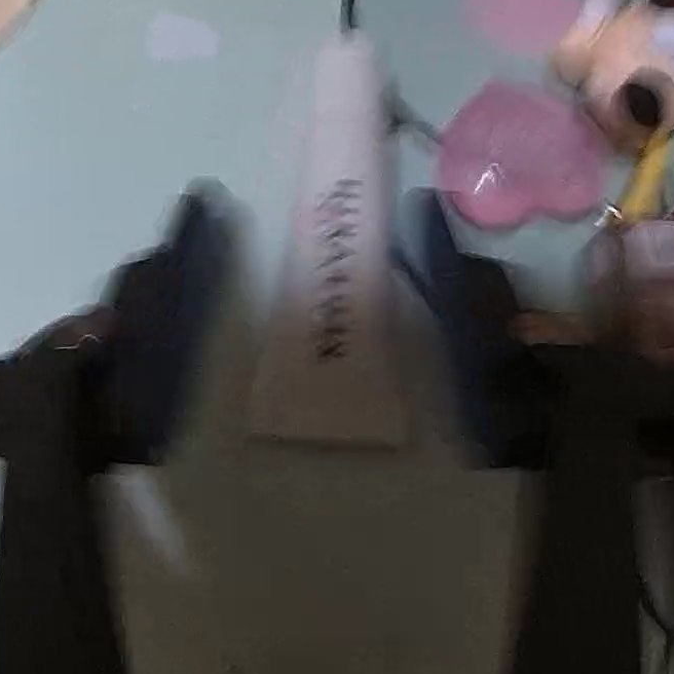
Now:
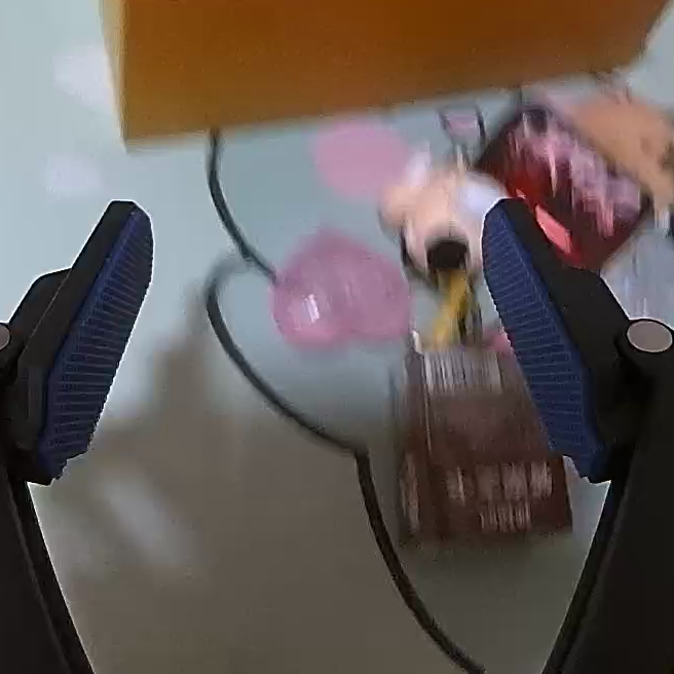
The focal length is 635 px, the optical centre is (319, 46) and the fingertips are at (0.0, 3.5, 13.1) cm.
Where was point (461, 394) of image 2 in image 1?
[673, 274]
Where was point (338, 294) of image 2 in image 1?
[515, 162]
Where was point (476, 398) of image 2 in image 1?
out of view
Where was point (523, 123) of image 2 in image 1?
out of view
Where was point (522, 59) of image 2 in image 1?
out of view
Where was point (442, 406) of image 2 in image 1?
[650, 290]
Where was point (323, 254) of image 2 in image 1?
[494, 112]
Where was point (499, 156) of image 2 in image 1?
out of view
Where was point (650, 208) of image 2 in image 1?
out of view
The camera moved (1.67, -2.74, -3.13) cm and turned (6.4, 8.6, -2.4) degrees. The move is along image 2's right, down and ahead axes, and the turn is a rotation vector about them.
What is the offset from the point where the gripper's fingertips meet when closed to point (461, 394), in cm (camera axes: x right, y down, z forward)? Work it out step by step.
Same point in image 1: (673, 274)
Lens distortion: too large to triangulate
Depth by eye ≈ 13.8 cm
Right of the camera ≈ 3.5 cm
Down from the camera ≈ 8.6 cm
Offset = (right, down, depth) − fingertips = (3.5, 8.6, 13.8) − (0.0, 3.5, 13.1) = (3.5, 5.1, 0.7) cm
Between the fingers? no
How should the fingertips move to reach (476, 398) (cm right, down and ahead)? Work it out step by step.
Same point in image 1: out of view, so can't triangulate
Depth by eye ≈ 13.7 cm
Right of the camera ≈ 3.9 cm
Down from the camera ≈ 8.7 cm
Offset = (right, down, depth) − fingertips = (3.9, 8.7, 13.7) − (0.0, 3.5, 13.1) = (3.9, 5.2, 0.6) cm
Between the fingers? no
